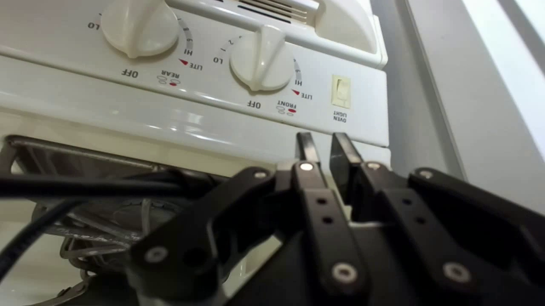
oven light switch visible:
Yes.
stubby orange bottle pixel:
Can't see any stubby orange bottle.
